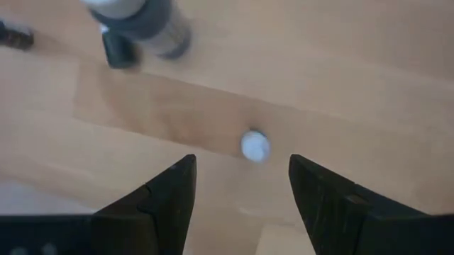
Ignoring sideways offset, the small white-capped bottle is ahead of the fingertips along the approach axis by 4.8 cm.
